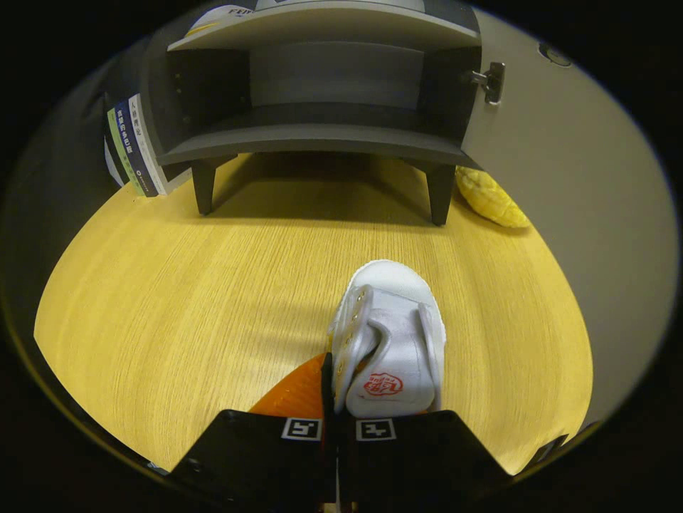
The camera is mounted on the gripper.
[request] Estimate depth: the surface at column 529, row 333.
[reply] 0.177 m
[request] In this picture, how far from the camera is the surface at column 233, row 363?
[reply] 0.160 m
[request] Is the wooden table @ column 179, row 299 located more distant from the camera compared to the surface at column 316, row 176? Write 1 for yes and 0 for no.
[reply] 0
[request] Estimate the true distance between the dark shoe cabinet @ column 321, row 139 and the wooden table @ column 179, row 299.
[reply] 0.225 m
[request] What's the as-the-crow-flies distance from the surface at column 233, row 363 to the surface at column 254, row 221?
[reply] 0.192 m
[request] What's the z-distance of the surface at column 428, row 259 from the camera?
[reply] 0.242 m
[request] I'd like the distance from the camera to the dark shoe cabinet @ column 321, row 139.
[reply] 0.178 m
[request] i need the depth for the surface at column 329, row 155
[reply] 0.404 m
